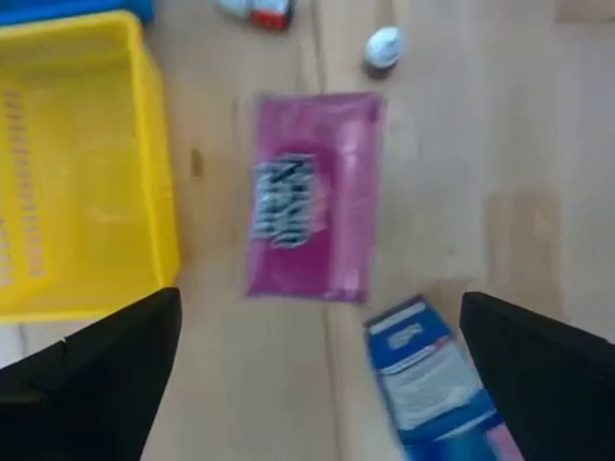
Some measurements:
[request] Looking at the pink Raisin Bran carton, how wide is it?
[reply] 0.039 m
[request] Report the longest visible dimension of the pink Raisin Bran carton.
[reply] 0.066 m
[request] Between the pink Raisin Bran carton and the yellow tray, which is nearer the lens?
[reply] The pink Raisin Bran carton
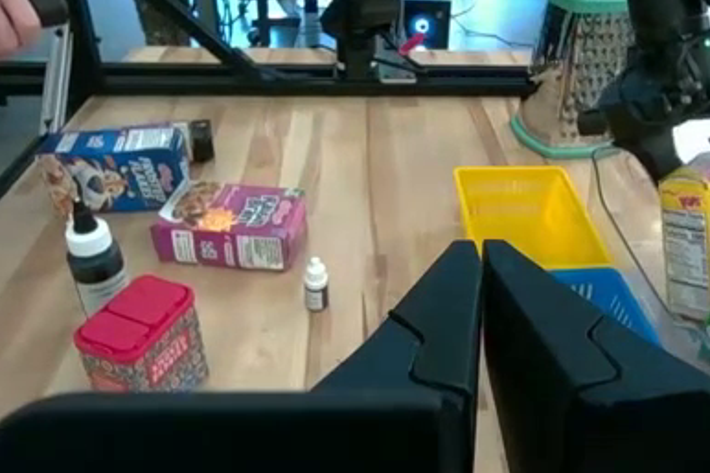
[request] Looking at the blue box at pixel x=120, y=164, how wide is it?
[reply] 0.079 m
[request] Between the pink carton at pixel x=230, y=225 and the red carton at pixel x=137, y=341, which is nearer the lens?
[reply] The red carton
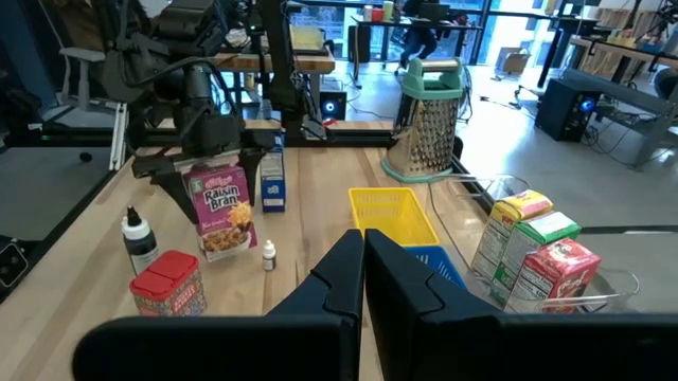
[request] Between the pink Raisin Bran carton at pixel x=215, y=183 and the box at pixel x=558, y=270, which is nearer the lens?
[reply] The box
